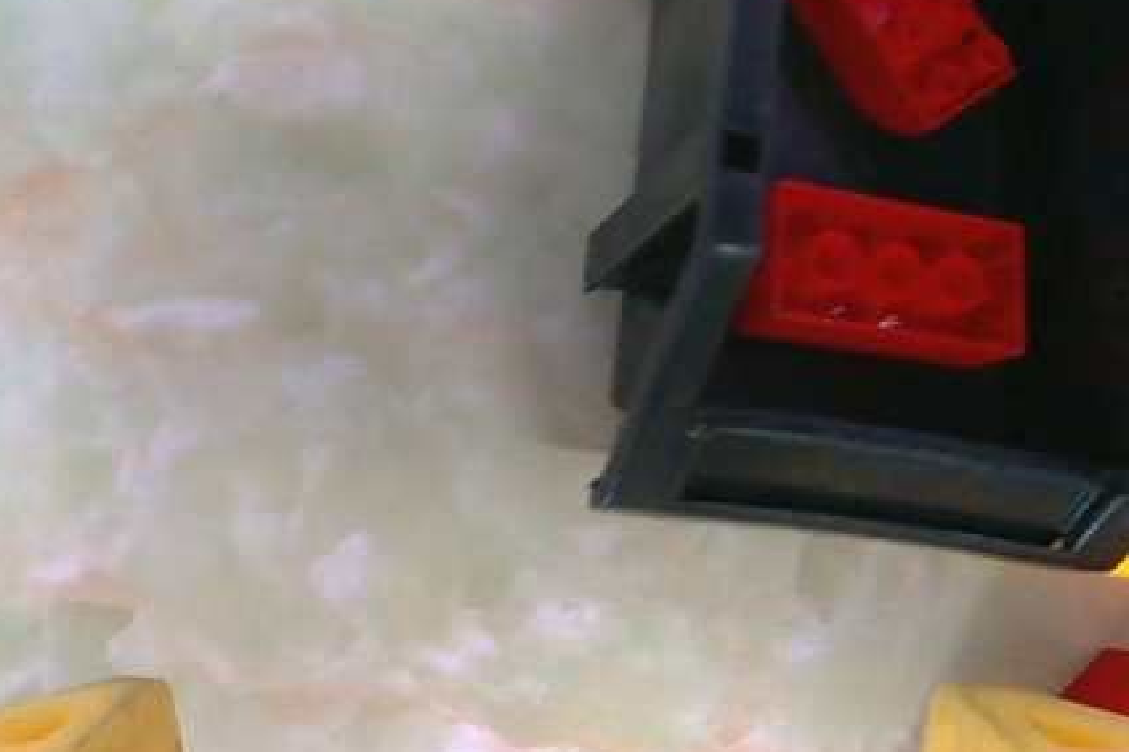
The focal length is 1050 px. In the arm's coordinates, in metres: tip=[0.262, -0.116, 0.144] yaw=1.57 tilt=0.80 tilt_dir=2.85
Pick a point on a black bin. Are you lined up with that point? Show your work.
Black bin: at (676, 237)
Spot straight below the gripper: (371, 628)
Error right in the image ≈ 0.044 m
Error up in the image ≈ 0.070 m
Image right, in the arm's axes = (cos(yaw), sin(yaw)) = (cos(1.57), sin(1.57)) = (0.001, 1.000)
Image up, in the arm's axes = (-sin(yaw), cos(yaw)) = (-1.000, 0.001)
Move = error right × image right + error up × image up = 0.044 × (0.001, 1.000) + 0.070 × (-1.000, 0.001) = (-0.070, 0.044) m
Goal = tip + move = (0.262, -0.116) + (-0.070, 0.044) = (0.192, -0.072) m
Distance to move = √((-0.070)² + 0.044²) = 0.083 m
Lined up (within 0.02 m)? 0.083 ≥ 0.02, so no
